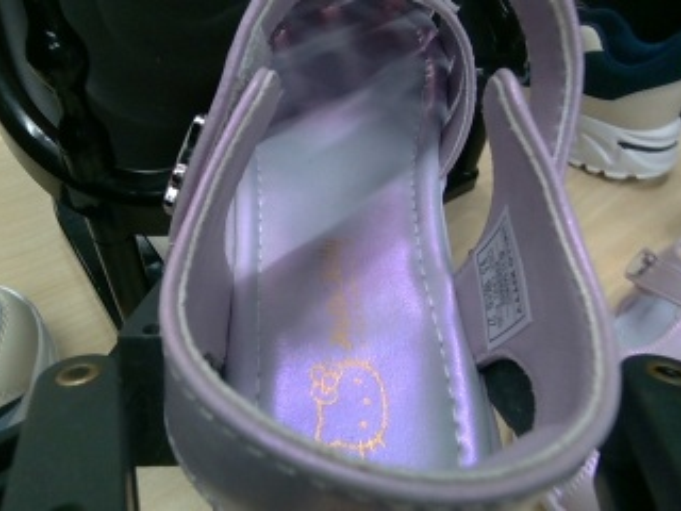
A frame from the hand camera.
(1) i need the depth for the spot at column 492, row 56
[millimeters]
Solution: 269 mm
(2) Can you tell how far the spot at column 279, row 231 is from the camera in millimeters?
Solution: 102 mm
(3) How far away does the sandal at pixel column 360, row 320 sit from the point where this was shot in millimeters?
Solution: 95 mm
(4) In this picture, how far from the camera is the spot at column 337, row 426 in millimeters?
Solution: 83 mm
